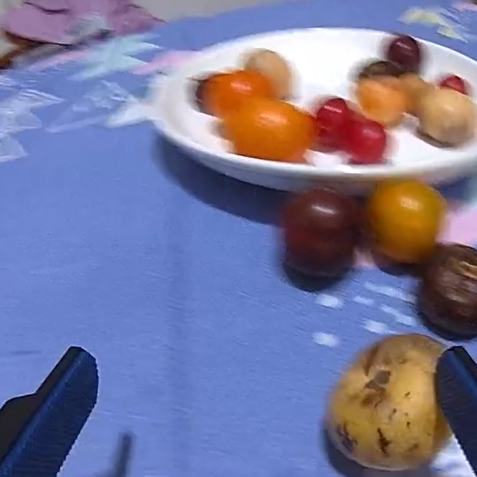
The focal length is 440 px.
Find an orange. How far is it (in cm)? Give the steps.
Position in the image: (405, 218)
Edges: (407, 180), (407, 263)
Apparent size = 263 - 180 = 83 px
Real size ≈ 3.7 cm
Depth = focal length * real size / apparent size = 440 * 3.7 / 83 = 19.6 cm
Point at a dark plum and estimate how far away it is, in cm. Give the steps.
Position in the image: (319, 230)
Edges: (281, 236), (362, 236)
Apparent size = 362 - 281 = 81 px
Real size ≈ 3.5 cm
Depth = focal length * real size / apparent size = 440 * 3.5 / 81 = 19.0 cm
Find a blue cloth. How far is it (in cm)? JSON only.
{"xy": [128, 306], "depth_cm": 19.6}
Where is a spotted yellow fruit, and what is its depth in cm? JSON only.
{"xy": [386, 412], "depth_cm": 11.0}
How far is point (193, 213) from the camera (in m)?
0.244
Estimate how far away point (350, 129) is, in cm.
24.1
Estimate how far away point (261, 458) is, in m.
0.139
